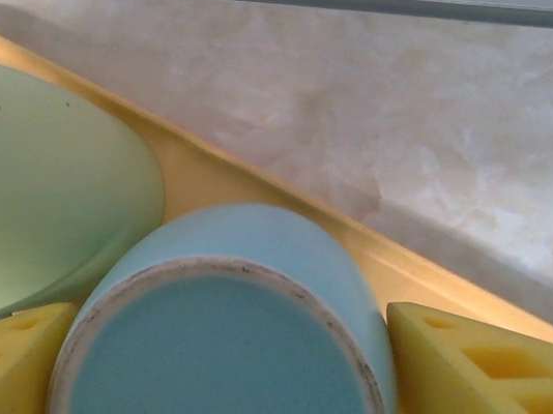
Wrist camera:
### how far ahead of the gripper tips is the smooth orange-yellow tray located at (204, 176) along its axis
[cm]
8.9 centimeters

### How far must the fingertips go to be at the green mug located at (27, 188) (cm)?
5.7 centimeters

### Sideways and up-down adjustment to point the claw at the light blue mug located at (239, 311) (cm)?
right 0.1 centimeters and up 2.3 centimeters

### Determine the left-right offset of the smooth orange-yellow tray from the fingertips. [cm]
left 1.0 centimeters

